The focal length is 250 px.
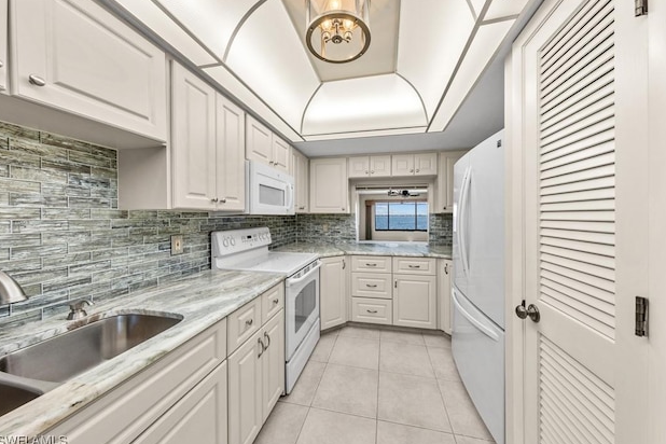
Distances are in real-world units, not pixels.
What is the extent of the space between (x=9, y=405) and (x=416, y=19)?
2.32m

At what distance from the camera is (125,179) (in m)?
1.29

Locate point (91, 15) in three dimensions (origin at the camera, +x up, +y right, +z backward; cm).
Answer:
(75, -88, -91)

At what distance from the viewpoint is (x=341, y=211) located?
3224 mm

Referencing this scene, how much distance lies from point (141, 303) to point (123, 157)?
0.75 metres

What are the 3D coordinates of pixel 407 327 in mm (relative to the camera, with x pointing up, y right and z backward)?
(-1182, 846, -2740)

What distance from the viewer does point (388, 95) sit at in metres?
2.21

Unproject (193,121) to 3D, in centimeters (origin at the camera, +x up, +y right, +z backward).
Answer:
(56, -77, -138)

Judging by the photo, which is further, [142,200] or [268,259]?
[268,259]

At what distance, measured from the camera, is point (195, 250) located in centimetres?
181

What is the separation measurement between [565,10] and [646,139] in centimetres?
64

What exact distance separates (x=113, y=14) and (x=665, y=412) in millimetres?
2114

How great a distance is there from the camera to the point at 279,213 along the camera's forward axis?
7.70 feet

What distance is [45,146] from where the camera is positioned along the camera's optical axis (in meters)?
1.04

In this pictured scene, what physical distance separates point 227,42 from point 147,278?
1412mm

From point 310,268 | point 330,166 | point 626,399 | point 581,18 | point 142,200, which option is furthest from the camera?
point 330,166

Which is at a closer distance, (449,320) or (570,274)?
(570,274)

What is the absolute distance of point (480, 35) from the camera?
3.84ft

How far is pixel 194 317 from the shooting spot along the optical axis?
1021mm

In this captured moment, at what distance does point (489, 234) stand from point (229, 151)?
1708 millimetres

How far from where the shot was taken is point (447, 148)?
2877mm

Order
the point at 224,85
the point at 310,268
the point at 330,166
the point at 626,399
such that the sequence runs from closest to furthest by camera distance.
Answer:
the point at 626,399, the point at 224,85, the point at 310,268, the point at 330,166

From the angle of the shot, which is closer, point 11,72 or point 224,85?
point 11,72
